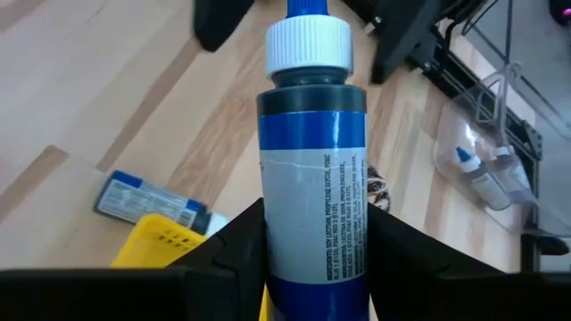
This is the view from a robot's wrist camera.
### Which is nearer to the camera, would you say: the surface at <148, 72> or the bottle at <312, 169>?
bottle at <312, 169>

